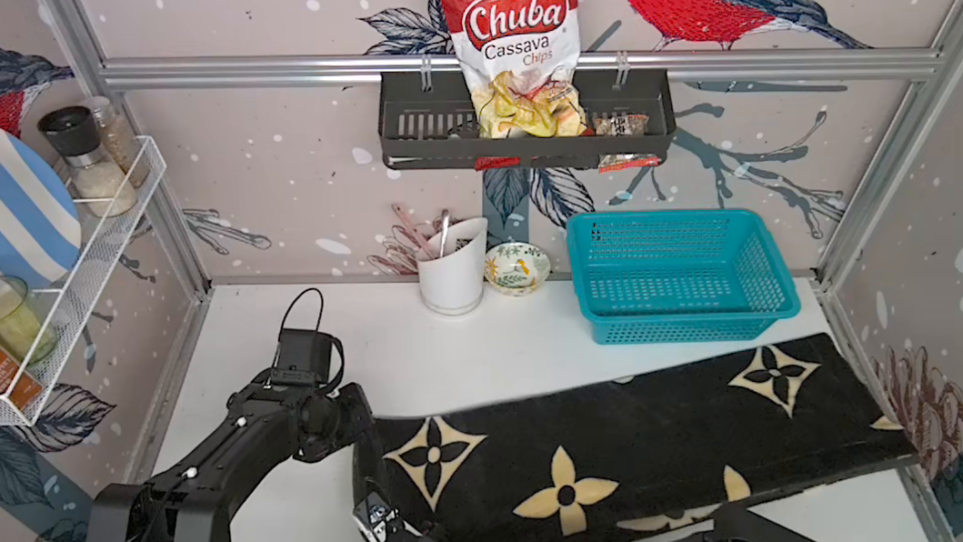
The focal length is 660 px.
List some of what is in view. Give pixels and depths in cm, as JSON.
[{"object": "teal plastic basket", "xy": [667, 275], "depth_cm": 124.3}, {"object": "small patterned bowl", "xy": [513, 268], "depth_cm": 123.5}, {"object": "black-lid spice jar", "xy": [72, 132], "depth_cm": 79.6}, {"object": "white utensil cup", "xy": [452, 267], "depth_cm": 109.4}, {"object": "red Chuba chips bag", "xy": [512, 22], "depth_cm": 81.1}, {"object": "green spice jar", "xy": [2, 308], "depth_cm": 65.7}]
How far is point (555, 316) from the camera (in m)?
1.20
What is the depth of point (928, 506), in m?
1.00
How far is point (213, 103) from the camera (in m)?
1.02
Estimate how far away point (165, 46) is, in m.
0.93
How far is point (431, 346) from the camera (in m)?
1.16
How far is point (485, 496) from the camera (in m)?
0.94
